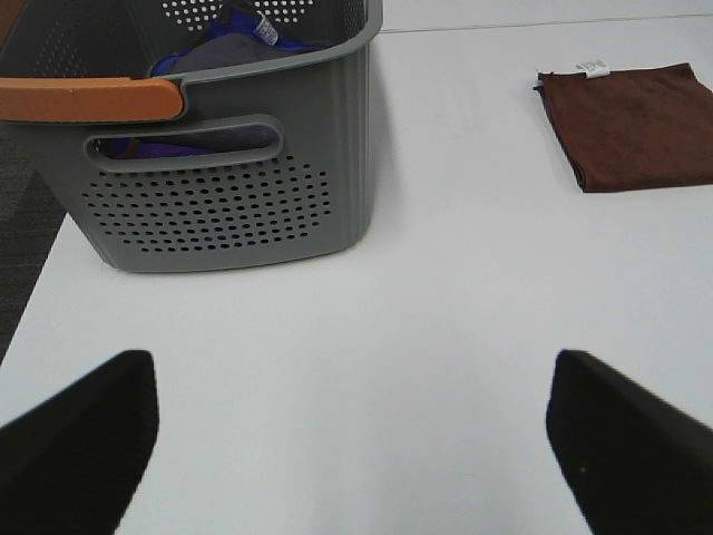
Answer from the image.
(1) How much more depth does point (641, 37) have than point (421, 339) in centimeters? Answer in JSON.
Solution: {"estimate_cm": 22.3}
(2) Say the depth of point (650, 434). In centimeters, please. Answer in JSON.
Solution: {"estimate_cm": 8.6}
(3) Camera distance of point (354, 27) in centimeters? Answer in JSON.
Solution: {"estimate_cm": 44.1}
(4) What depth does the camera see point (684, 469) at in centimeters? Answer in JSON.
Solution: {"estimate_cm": 7.8}
